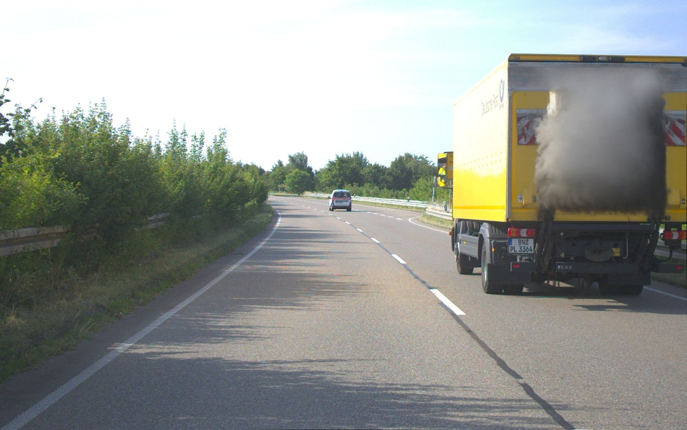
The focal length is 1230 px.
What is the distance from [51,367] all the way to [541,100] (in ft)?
24.4

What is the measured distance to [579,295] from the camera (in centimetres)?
1752

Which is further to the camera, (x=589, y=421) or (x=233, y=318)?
(x=233, y=318)

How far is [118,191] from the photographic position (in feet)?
59.9

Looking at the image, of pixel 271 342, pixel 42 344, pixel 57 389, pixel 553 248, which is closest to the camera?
pixel 57 389

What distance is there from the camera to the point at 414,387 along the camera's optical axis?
389 inches

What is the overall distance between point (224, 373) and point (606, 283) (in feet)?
27.9

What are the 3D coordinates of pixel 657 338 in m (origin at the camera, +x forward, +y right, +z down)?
(13.58, 3.50, 1.40)

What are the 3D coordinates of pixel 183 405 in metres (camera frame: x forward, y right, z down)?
(8.96, -1.15, 1.41)

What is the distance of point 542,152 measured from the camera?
15117 mm

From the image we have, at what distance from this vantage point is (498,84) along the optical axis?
18607 millimetres

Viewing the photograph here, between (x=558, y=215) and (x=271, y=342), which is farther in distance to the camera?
(x=558, y=215)

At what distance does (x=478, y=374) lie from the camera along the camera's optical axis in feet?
35.0

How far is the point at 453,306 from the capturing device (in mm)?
16963

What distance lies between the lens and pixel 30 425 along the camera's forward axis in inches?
318

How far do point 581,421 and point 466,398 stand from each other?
46.8 inches

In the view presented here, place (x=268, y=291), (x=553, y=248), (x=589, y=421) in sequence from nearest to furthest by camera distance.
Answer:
(x=589, y=421) < (x=553, y=248) < (x=268, y=291)

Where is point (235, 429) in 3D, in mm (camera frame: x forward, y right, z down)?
(8046, -694, 1428)

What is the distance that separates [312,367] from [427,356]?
142 cm

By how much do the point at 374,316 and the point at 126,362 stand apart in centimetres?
500

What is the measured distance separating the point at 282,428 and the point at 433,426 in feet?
3.34

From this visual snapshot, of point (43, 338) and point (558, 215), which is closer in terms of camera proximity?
point (43, 338)

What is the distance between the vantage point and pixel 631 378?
1047 centimetres
